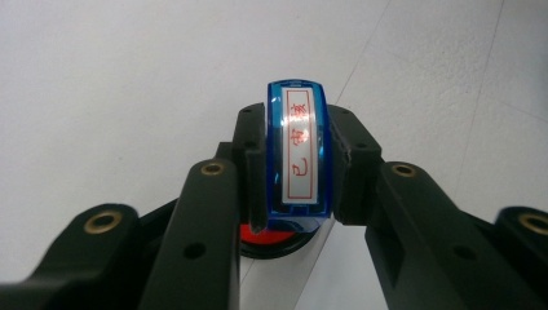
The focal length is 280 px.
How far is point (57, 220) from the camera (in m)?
0.15
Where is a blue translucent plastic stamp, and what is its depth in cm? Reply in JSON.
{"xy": [297, 131], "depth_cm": 9.9}
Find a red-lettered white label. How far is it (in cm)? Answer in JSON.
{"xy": [299, 191], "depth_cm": 9.8}
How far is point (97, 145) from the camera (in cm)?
16.9
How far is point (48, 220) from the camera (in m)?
0.15
